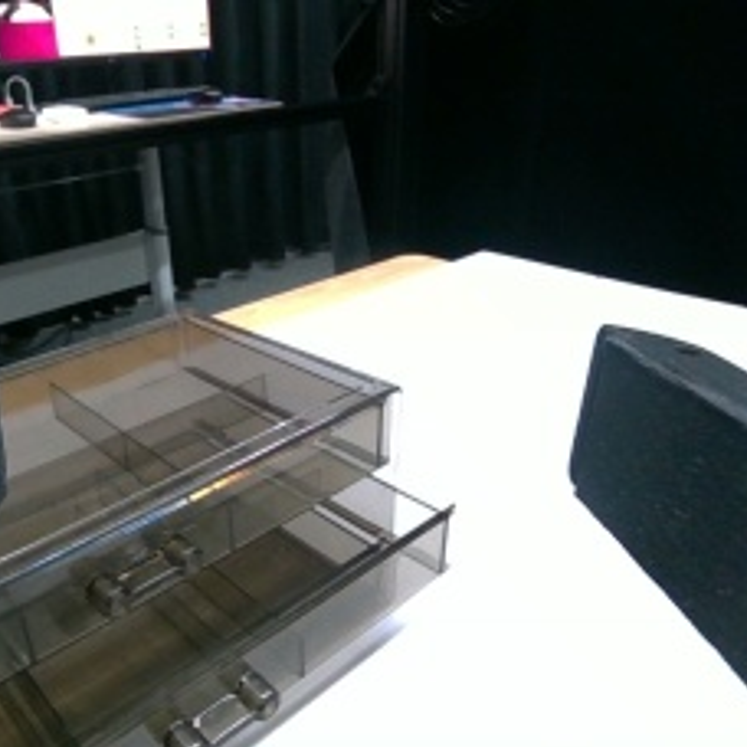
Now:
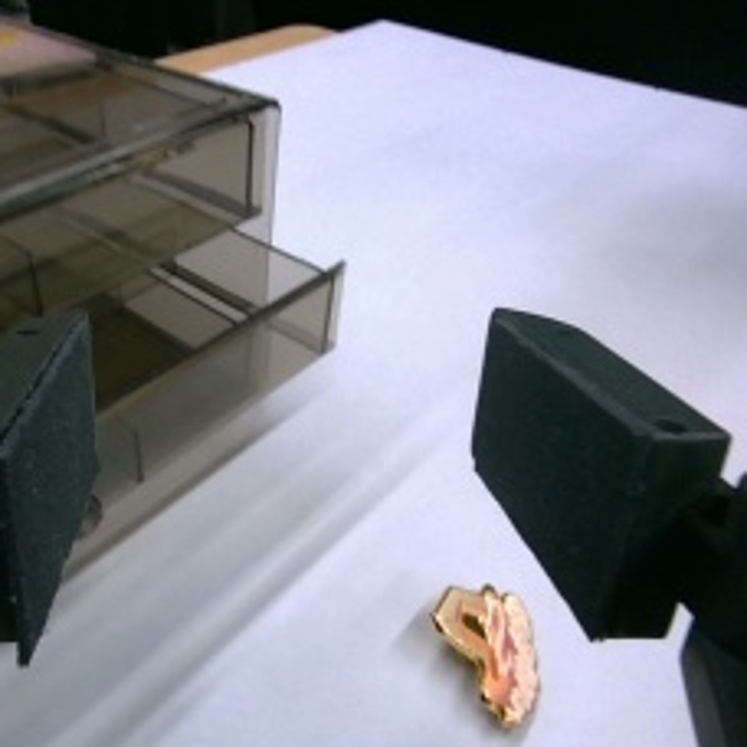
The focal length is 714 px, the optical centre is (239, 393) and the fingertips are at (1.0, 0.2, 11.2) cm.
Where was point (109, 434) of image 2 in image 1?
[284, 637]
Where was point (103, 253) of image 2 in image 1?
[271, 490]
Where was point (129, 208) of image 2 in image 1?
[295, 465]
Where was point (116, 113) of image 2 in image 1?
[279, 385]
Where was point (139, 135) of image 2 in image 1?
[304, 417]
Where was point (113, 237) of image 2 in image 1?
[278, 477]
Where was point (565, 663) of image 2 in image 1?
out of view
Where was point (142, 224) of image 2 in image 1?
[299, 466]
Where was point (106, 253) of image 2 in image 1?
[273, 490]
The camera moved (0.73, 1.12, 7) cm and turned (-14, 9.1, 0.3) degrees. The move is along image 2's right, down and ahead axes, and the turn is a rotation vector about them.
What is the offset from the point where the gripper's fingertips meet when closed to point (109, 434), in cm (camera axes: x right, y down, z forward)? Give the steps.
Match in image 1: (284, 637)
Lens distortion: small
Corrected for the turn = (284, 637) rotated by (14, -9.1, -0.3) degrees = (171, 454)
Parallax in x = 171 - 109 = 62 px
Pixels from centre = 171 - 239 = -68 px
Depth = (focal length × move right - pixels from centre × move ahead) / parallax = (714 × 0.73 - (-68) × 7) / 62 = (521.22 - (-476)) / 62 = 997.22 / 62 = 16.1 cm
Right of the camera = (x - centre x) × depth / focal length = (109 - 239) × 16.1 / 714 = -2.9 cm
Down from the camera = (y - centre y) × depth / focal length = (434 - 393) × 16.1 / 714 = 0.9 cm
Offset = (right, down, depth) - fingertips = (-2.9, 0.9, 16.1) - (1.0, 0.2, 11.2) = (-3.9, 0.7, 4.9) cm
Is that point where the fingertips would close? no
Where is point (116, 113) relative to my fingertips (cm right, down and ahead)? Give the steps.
Match in image 1: (279, 385)
Lens distortion: small
Corrected for the turn = (279, 385) rotated by (14, -9.1, -0.3) degrees = (164, 206)
Parallax in y = 206 - 113 = 93 px
Pixels from centre = 206 - 393 = -187 px
Depth = (focal length × move down - pixels from centre × move ahead) / parallax = (714 × 1.12 - (-187) × 7) / 93 = (799.68 - (-1309)) / 93 = 2108.68 / 93 = 22.7 cm
Right of the camera = (x - centre x) × depth / focal length = (116 - 239) × 22.7 / 714 = -3.9 cm
Down from the camera = (y - centre y) × depth / focal length = (113 - 393) × 22.7 / 714 = -8.9 cm
Offset = (right, down, depth) - fingertips = (-3.9, -8.9, 22.7) - (1.0, 0.2, 11.2) = (-4.9, -9.1, 11.5) cm
Is that point where the fingertips would close? no
